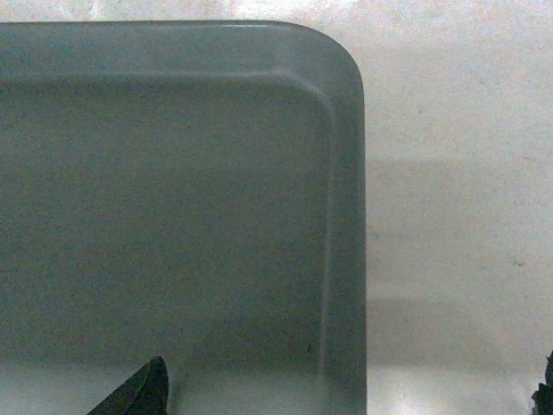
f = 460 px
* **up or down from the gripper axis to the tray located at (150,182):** up
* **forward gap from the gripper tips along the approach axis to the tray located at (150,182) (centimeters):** 5.8
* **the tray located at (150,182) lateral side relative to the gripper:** left
